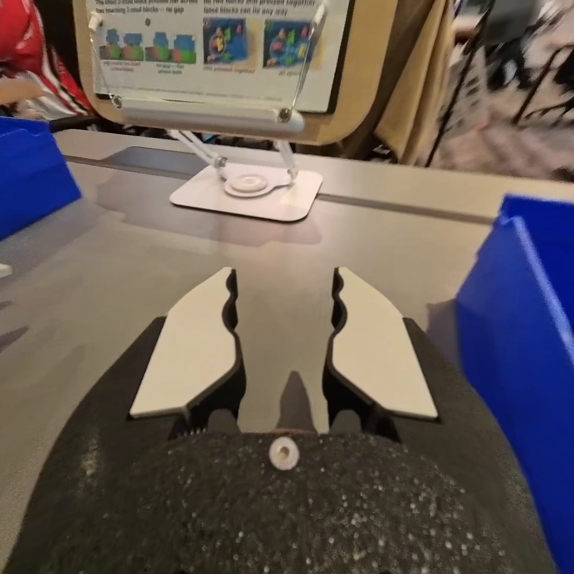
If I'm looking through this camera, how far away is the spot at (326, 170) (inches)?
18.1 inches
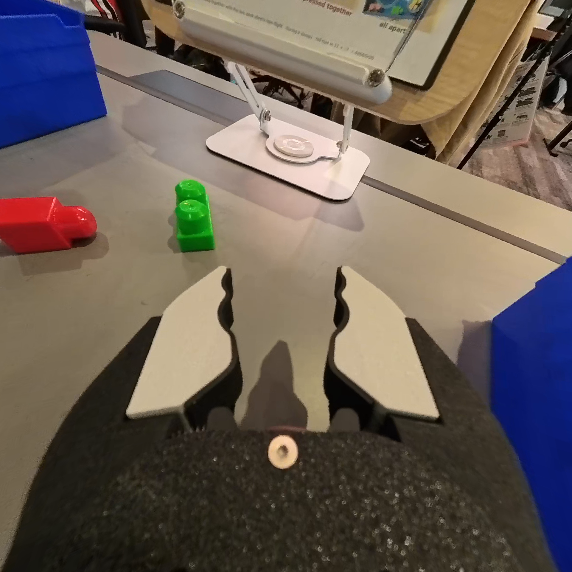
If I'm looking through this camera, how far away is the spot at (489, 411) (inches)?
2.4 inches
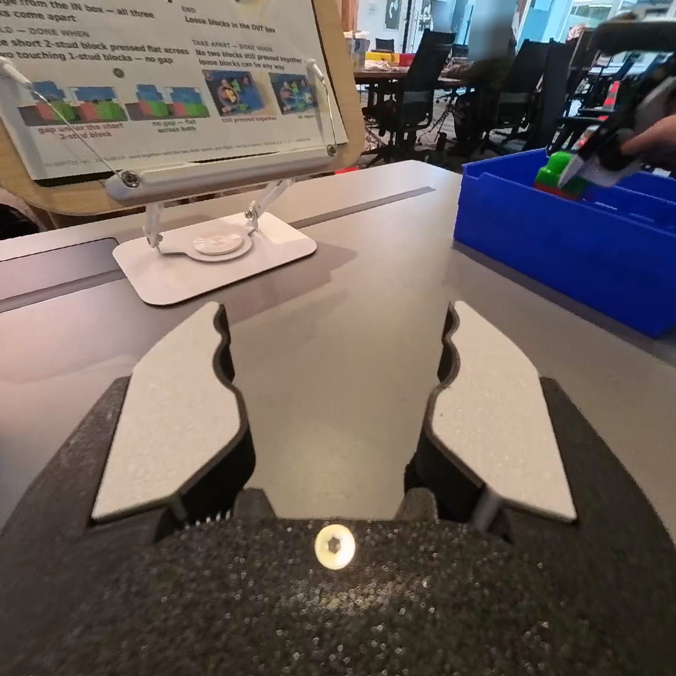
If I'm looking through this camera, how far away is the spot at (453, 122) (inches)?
173.1 inches
